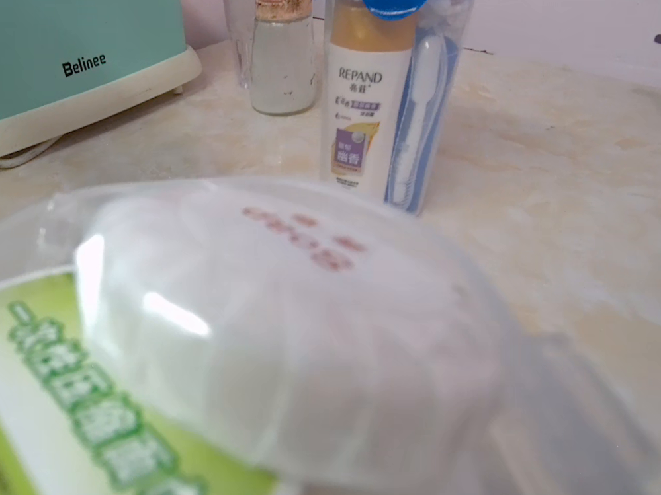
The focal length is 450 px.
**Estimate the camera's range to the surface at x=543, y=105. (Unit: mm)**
460mm

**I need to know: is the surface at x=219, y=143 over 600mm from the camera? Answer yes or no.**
no

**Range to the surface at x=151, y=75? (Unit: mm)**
427mm

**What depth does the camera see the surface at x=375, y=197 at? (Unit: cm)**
29.4cm

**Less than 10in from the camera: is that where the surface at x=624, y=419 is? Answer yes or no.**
yes

